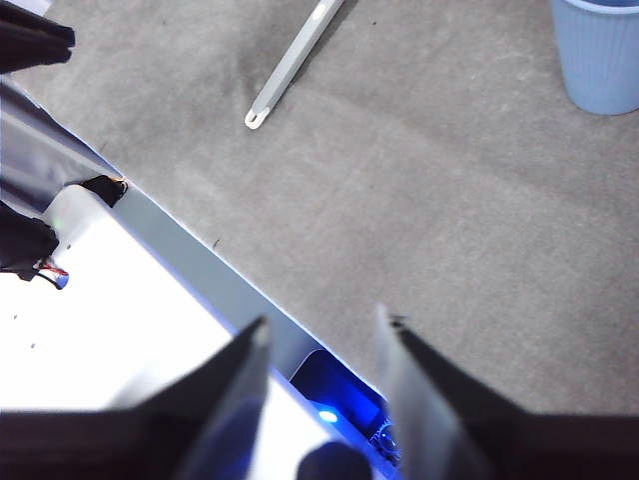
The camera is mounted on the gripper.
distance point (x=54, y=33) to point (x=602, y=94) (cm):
35.6
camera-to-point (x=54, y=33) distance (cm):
31.2
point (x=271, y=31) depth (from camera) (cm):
46.5
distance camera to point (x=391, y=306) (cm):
32.2
